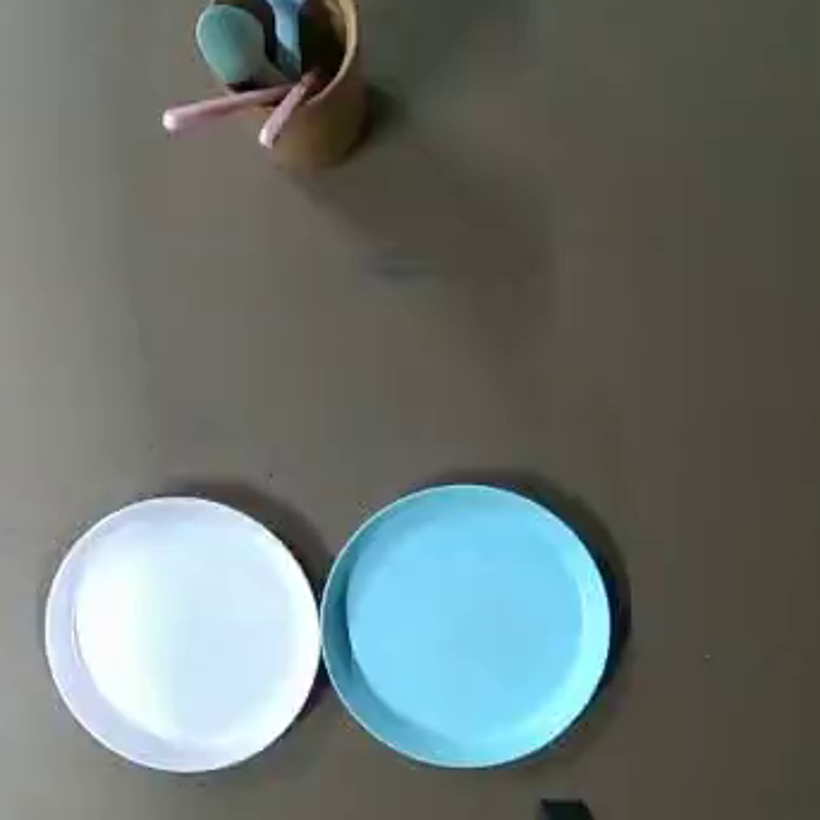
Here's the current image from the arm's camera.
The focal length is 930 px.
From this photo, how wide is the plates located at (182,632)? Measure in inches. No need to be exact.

~7 inches

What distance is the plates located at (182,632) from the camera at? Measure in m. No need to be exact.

~0.62 metres

